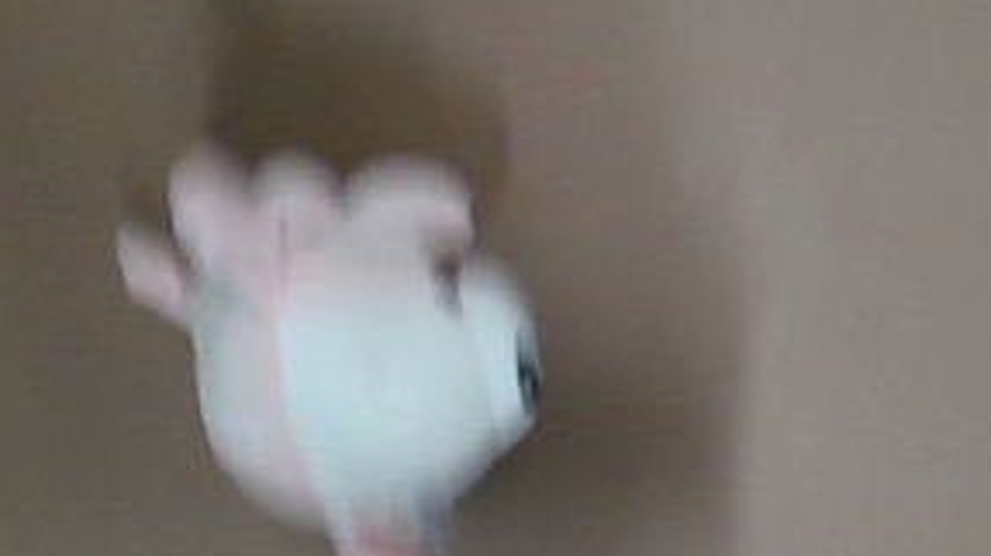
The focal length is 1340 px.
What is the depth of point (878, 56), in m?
0.538
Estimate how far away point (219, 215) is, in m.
0.475
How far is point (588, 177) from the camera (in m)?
0.562
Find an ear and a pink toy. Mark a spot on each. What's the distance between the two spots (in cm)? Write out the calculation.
Ear: pixel (409, 198), depth ~ 51.3 cm
Pink toy: pixel (364, 353), depth ~ 43.8 cm
Difference across the image ~ 5.8 cm
Depth difference = 51.3 - 43.8 = 7.5 cm
Total distance = sqrt(difference across the image**2 + depth difference**2) = sqrt(5.8**2 + 7.5**2) = 9.5 cm
